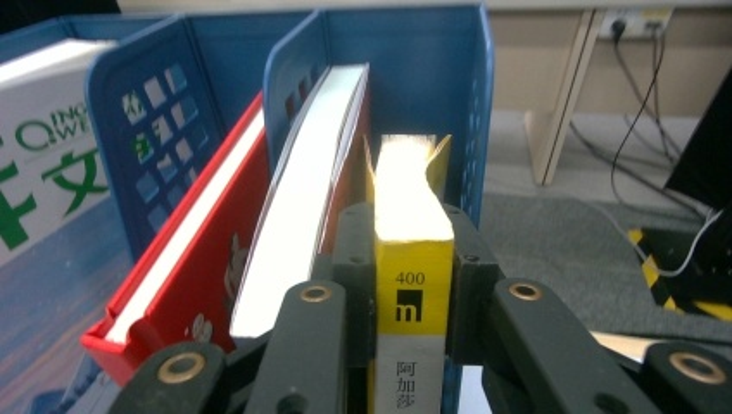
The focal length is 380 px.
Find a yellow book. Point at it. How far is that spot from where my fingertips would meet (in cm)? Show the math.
Where the fingertips would meet: pixel (395, 230), depth ≈ 11.2 cm
Yellow book: pixel (423, 290), depth ≈ 7.7 cm
Ahead = object depth - fingertip depth = 7.7 - 11.2 = -3.5 cm
Right of the fingertips ≈ 0.3 cm
Down from the fingertips ≈ 1.0 cm
Straight-line distance = √(ahead² + right² + down²) = √((-3.5)² + 0.3² + 1.0²) = 3.7 cm
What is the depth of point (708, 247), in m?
1.11
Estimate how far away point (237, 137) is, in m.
0.15
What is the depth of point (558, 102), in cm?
133.6
